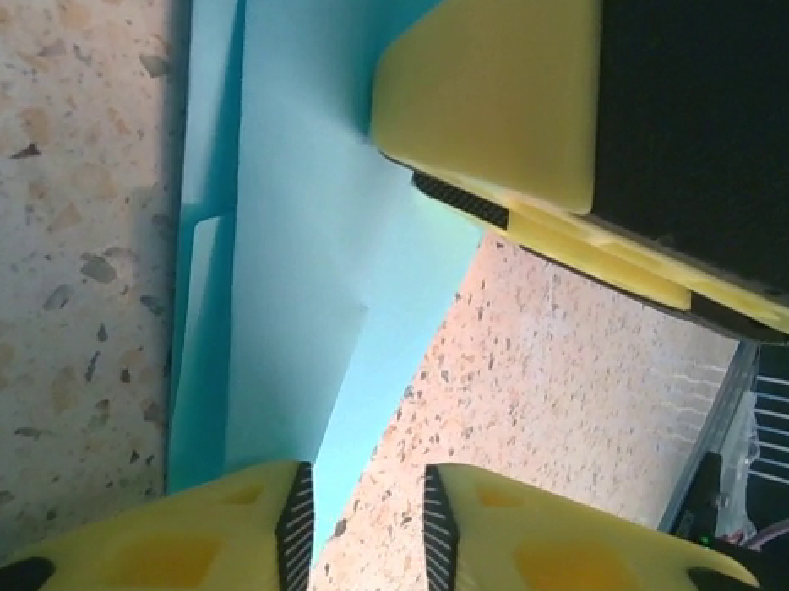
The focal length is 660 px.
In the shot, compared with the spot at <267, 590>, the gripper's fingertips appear higher.
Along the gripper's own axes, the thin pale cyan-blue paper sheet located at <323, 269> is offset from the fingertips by 1 cm to the left, 2 cm up and 3 cm forward.
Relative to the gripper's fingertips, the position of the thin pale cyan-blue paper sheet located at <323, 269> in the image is higher.
